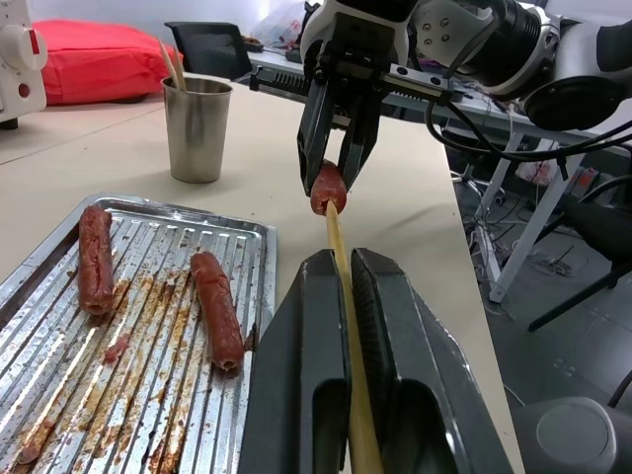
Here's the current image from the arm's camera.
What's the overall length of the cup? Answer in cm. 10.4
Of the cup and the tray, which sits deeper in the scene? cup
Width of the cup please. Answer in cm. 5.3
